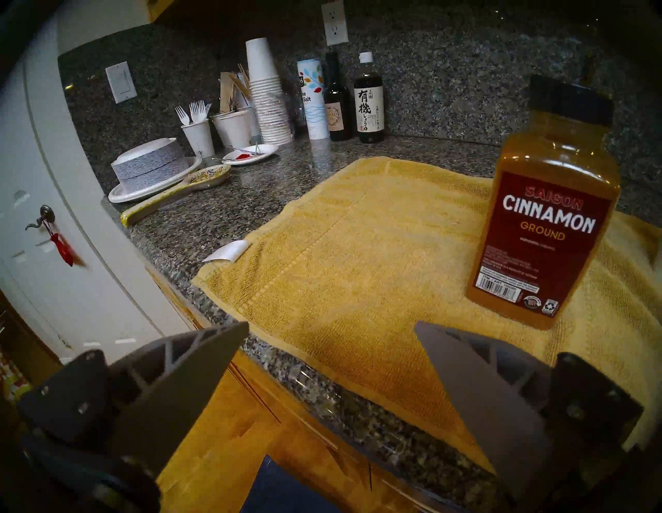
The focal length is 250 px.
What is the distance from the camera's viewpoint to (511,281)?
0.166 m

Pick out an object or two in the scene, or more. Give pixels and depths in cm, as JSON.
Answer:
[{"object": "cinnamon jar", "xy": [548, 214], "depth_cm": 12.7}]

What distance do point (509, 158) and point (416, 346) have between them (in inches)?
5.39

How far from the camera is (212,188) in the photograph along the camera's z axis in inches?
20.46

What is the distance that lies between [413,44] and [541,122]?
0.552 metres

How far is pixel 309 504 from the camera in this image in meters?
0.658

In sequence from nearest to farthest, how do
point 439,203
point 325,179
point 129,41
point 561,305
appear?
point 561,305 → point 439,203 → point 325,179 → point 129,41

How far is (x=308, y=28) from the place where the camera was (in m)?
0.597

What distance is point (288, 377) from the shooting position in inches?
7.32

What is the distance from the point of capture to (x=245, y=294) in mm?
244

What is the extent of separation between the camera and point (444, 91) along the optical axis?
0.515 m

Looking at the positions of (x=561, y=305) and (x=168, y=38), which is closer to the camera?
(x=561, y=305)

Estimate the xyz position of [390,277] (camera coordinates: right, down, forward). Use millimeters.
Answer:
(57, 19, 238)

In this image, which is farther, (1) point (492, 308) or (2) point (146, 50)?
(2) point (146, 50)

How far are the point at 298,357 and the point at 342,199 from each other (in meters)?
0.259

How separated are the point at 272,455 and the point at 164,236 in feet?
2.841

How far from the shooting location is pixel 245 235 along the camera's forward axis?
0.343 meters

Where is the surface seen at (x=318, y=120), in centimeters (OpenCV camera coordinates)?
(-3.4, -38.5, 68.1)
